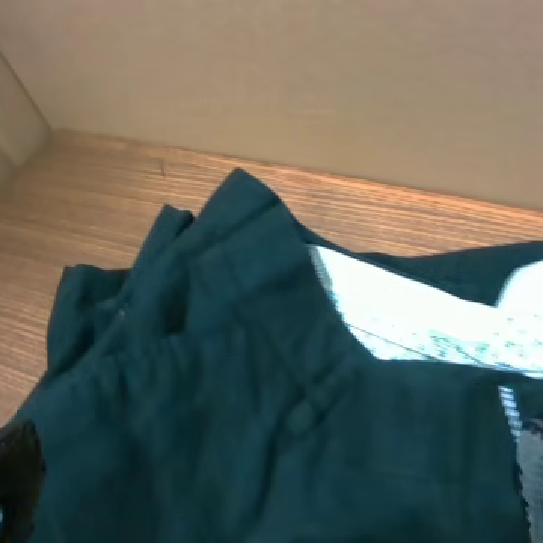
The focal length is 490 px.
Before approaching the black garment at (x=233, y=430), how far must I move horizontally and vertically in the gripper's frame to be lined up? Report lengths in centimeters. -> 2.1 centimeters to the left, then 8.5 centimeters down
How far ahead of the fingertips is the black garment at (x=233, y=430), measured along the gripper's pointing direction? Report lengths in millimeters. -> 92 millimeters
